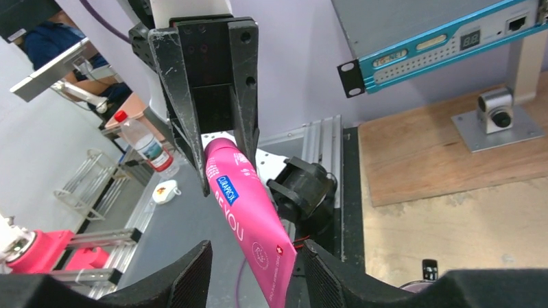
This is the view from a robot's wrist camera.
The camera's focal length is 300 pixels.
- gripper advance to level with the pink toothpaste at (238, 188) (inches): 1.4
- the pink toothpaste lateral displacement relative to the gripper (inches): 0.4 to the left
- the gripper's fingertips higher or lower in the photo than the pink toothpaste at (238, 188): lower
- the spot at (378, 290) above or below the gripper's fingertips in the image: below
